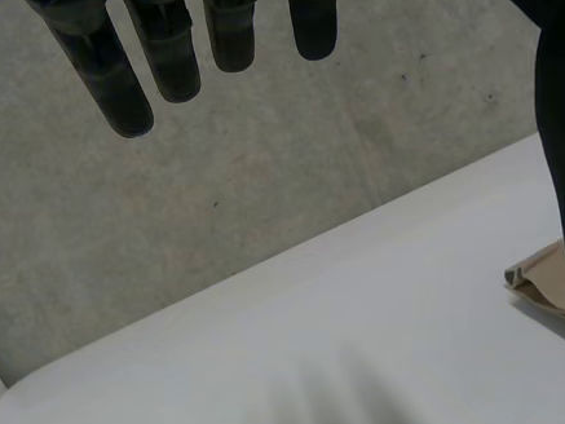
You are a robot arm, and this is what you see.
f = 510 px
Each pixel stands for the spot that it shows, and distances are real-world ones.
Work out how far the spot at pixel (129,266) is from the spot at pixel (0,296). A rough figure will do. They're about 0.17 m apart.
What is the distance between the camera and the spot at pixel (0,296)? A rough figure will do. 0.69 m.
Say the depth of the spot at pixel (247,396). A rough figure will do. It's roughly 0.36 m from the lens.
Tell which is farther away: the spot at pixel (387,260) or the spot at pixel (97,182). The spot at pixel (97,182), it's more distant.
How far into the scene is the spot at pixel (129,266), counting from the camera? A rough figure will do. Roughly 0.70 m.
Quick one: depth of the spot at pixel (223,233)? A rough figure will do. 0.71 m from the camera.
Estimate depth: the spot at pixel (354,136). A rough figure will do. Around 0.71 m.
